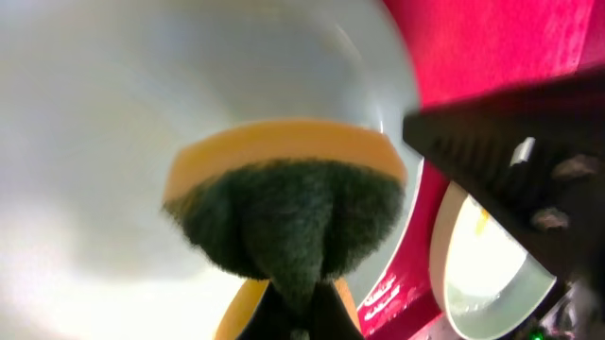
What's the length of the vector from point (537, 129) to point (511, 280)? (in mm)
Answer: Just about 275 millimetres.
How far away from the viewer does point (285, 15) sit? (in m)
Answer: Roughly 0.108 metres from the viewpoint.
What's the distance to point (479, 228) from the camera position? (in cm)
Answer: It's about 23.5 centimetres away.
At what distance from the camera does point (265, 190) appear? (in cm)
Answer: It's about 7.2 centimetres away.
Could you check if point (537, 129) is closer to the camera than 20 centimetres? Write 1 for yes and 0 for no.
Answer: 1
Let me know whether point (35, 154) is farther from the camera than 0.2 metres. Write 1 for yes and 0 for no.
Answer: 0
